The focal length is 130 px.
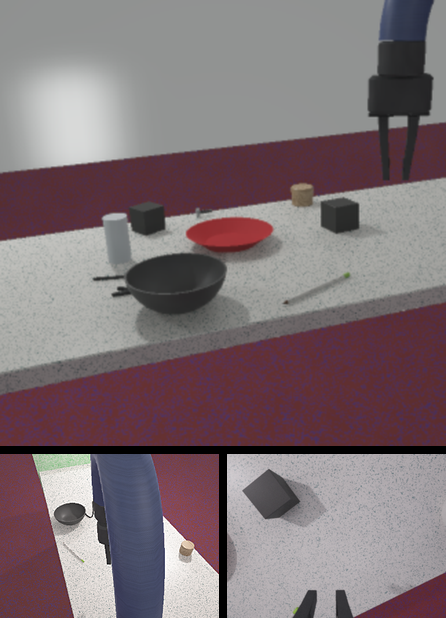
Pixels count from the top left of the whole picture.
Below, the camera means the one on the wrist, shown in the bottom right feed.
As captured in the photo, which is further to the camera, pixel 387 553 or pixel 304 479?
pixel 387 553

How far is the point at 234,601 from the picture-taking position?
0.940 ft

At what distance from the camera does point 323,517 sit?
0.26m

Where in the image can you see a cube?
(271, 495)

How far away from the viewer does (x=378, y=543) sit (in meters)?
0.26

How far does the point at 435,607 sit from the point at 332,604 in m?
1.19

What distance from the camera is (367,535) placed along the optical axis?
0.859 ft

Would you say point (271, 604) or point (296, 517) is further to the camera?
point (271, 604)

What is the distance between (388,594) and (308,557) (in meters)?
0.18

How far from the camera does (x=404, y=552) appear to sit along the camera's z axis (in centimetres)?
26.8

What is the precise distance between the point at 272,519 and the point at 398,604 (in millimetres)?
1160

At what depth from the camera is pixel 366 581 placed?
10.97 inches

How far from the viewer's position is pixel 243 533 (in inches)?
10.27

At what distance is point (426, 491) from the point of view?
0.25m

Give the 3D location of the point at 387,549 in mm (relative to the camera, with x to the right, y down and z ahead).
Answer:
(101, 27, 267)

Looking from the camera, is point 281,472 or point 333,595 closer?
point 281,472

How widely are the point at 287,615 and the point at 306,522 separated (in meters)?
0.21

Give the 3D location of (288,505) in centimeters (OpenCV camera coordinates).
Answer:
(-7.9, -5.0, 21.8)
